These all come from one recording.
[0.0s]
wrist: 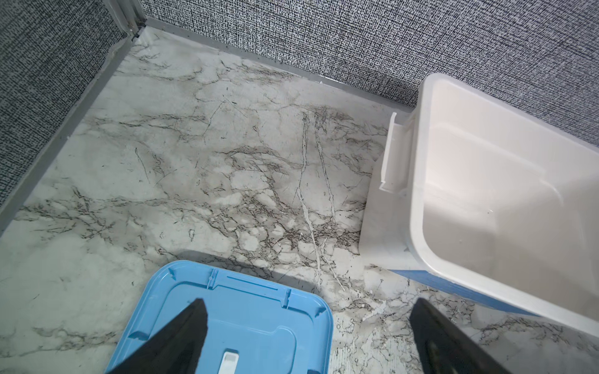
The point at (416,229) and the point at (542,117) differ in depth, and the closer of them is the point at (416,229).
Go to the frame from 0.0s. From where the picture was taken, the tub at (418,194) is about 7.7 inches away.
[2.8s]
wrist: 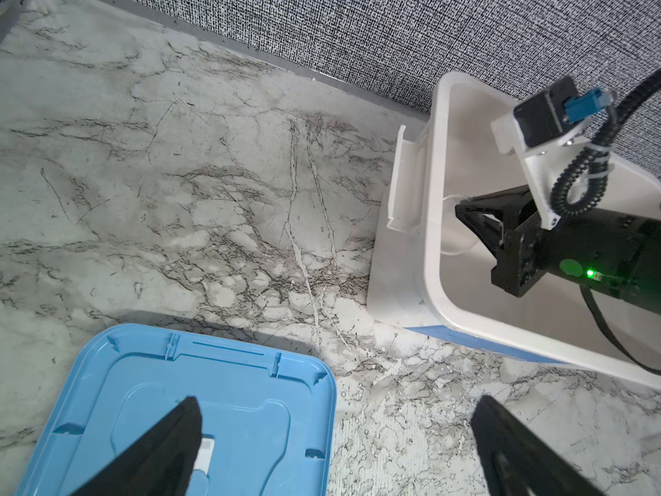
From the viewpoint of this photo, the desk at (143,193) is 12.7 inches away.
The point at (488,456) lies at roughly 3.2 inches from the camera.
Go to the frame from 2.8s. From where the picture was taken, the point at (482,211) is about 10.8 inches away.
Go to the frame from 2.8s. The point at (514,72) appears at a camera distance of 17.9 inches.
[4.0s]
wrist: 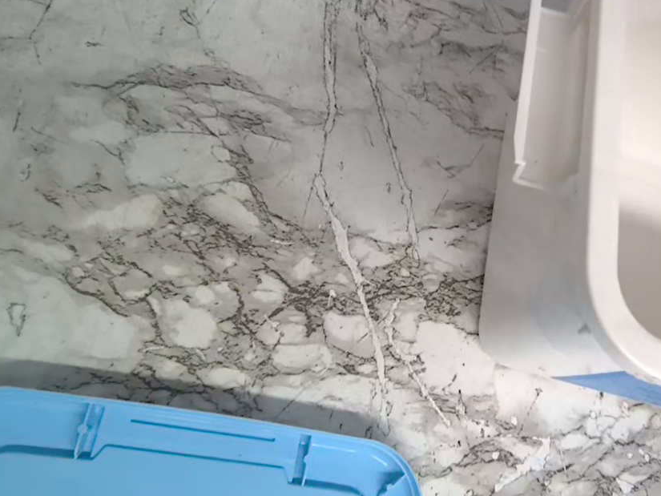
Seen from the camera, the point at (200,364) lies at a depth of 12.5 inches.
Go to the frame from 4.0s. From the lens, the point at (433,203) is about 14.3 inches away.
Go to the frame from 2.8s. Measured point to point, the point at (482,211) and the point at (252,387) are 11.4 inches apart.
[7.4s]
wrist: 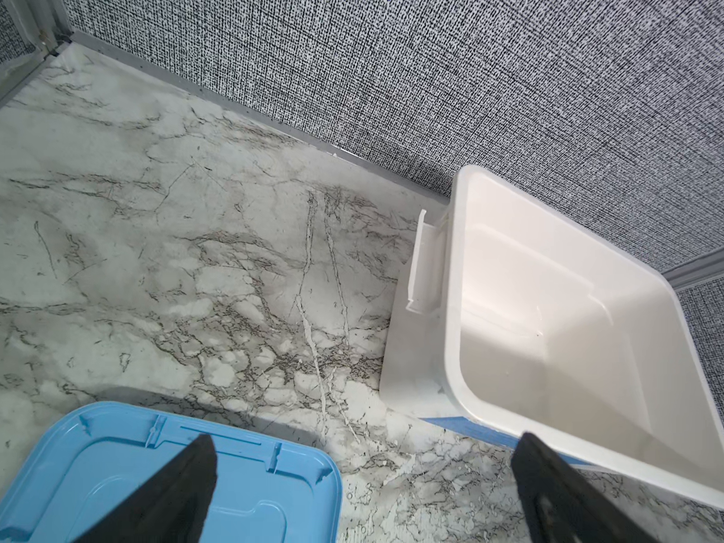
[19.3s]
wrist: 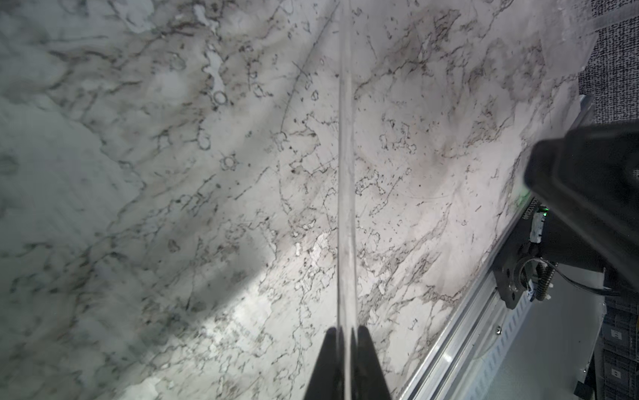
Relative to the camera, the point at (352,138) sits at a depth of 6.0 inches.
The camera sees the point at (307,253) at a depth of 5.7 inches.
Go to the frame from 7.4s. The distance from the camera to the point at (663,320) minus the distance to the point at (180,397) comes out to 3.3 inches.
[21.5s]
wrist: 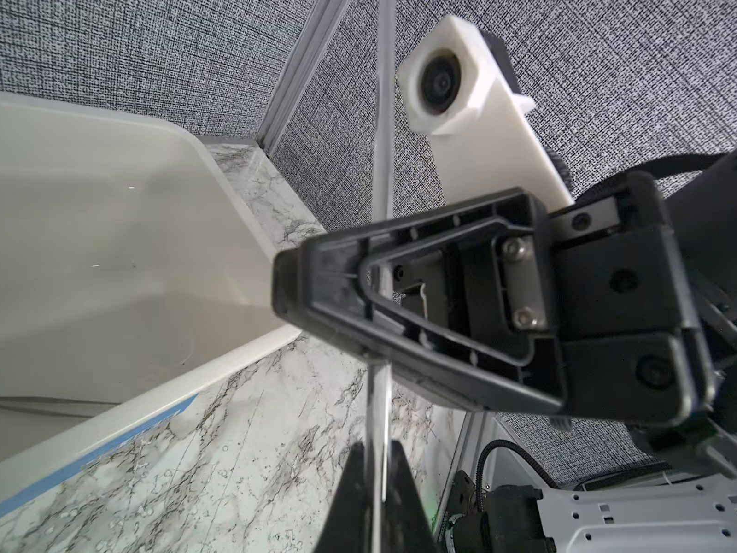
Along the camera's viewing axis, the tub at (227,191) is 11.9 inches out.
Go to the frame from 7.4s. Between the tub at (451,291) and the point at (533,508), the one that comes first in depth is the point at (533,508).
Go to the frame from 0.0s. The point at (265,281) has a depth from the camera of 11.4 inches.
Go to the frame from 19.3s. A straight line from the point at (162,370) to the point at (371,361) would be 3.7 inches long.
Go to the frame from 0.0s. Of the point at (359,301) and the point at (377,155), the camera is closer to the point at (359,301).
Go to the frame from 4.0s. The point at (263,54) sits 14.9 inches from the camera.
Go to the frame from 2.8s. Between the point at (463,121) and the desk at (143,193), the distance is 14.5 inches.
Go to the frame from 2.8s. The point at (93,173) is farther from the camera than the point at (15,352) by 2.5 inches.
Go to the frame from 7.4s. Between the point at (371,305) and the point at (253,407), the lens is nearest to the point at (253,407).
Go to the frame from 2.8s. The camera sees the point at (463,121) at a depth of 12.1 inches.
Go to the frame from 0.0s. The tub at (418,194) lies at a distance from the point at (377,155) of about 9.4 inches.
